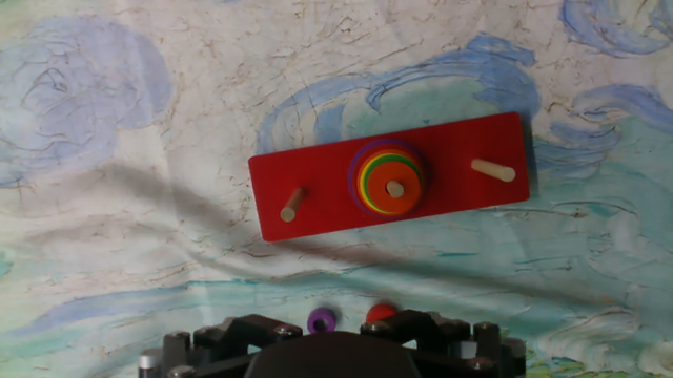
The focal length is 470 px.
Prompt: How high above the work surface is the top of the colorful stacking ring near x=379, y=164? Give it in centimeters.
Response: 5.1

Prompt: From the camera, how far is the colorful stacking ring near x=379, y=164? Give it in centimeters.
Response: 27.8

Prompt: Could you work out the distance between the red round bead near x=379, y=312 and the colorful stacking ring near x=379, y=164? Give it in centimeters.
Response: 10.9

